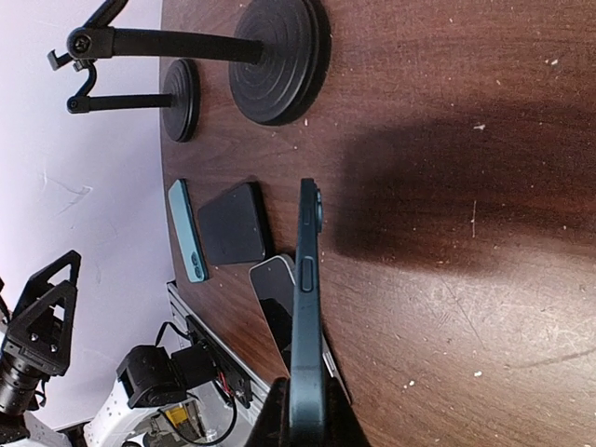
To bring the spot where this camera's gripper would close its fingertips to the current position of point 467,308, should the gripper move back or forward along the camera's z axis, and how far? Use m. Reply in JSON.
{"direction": "forward", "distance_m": 0.054}

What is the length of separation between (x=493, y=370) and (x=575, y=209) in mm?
95

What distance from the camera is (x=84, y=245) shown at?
48.2 cm

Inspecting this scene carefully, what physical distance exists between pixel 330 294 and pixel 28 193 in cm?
52.4

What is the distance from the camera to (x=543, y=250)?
0.113 m

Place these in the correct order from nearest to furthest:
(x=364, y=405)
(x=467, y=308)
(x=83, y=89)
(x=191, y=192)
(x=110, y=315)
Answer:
(x=467, y=308)
(x=364, y=405)
(x=83, y=89)
(x=191, y=192)
(x=110, y=315)

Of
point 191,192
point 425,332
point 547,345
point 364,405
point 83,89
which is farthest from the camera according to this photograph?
point 191,192

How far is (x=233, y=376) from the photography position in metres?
0.400

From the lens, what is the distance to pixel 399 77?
0.501ft

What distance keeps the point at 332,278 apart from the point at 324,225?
0.127ft

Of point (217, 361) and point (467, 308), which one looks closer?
point (467, 308)

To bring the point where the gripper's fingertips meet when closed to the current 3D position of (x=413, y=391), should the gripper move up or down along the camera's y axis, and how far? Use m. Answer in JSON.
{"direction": "down", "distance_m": 0.059}

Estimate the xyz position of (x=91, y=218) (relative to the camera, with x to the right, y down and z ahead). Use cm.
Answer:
(-38.1, -0.5, 48.4)

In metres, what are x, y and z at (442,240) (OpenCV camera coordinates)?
(0.073, 0.010, 0.153)

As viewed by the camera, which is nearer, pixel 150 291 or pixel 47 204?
pixel 47 204

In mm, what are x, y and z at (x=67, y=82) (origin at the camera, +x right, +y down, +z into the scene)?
(-401, -236, 398)

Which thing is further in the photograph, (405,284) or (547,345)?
(405,284)

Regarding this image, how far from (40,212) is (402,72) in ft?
1.889

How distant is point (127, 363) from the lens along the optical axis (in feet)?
1.205

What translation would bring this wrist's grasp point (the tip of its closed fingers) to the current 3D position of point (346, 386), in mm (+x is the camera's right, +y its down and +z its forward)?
(34, 80, 140)

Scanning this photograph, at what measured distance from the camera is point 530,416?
11.9cm

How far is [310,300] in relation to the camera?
8.8cm

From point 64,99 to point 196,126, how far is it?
295mm

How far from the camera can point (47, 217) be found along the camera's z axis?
0.427 m

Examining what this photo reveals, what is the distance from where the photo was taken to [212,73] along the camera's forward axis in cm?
30.8

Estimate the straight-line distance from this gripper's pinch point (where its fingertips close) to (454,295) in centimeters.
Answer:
10.0

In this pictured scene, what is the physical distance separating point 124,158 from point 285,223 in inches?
16.30
